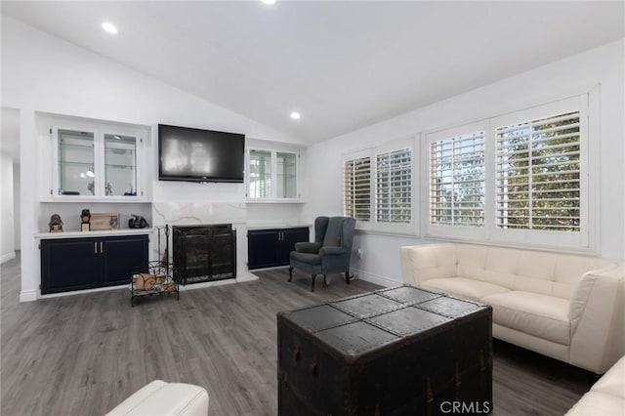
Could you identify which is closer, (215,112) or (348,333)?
(348,333)

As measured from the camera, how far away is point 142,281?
12.5ft

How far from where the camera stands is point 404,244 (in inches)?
165

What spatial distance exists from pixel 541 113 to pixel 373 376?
2895 mm

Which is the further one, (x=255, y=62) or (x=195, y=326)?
(x=255, y=62)

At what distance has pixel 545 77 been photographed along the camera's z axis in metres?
2.79

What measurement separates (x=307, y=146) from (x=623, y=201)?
4895mm

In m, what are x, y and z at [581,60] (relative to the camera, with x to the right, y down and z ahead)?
(2.33, -1.28, 2.58)

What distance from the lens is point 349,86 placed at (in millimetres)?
3791

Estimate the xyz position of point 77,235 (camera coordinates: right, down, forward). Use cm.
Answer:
(-327, 39, 414)

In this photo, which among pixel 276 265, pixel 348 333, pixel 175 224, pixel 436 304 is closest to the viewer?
pixel 348 333

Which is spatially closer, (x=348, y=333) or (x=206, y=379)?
(x=348, y=333)

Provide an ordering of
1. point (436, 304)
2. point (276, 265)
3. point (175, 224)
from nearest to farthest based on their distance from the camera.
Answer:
point (436, 304)
point (175, 224)
point (276, 265)

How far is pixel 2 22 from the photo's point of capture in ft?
12.4

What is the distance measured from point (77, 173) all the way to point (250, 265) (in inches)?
120

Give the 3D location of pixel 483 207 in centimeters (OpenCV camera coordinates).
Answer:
(186, -1, 323)

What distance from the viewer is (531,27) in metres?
2.38

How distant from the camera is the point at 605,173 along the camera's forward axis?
2424 millimetres

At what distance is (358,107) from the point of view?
4273 millimetres

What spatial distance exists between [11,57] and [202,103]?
2.35m

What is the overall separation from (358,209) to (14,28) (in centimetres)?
530

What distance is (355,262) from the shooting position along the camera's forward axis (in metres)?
5.07

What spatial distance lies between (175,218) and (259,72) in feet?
8.60
